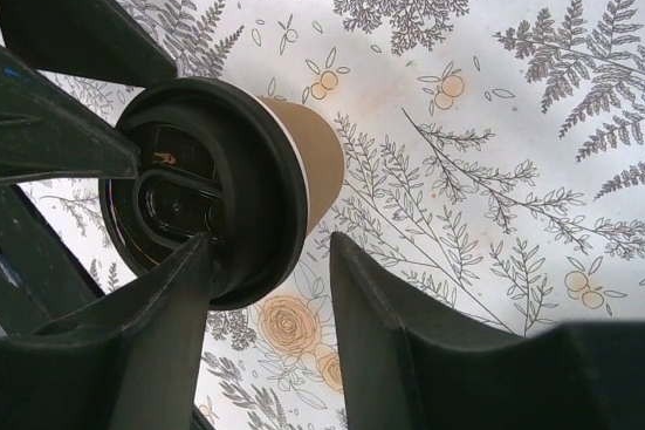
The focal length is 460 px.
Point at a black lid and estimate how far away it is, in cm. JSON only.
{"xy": [220, 172], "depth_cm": 14.4}
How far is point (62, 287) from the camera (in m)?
0.37
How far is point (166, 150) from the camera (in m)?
0.16
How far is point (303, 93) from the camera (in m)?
0.25
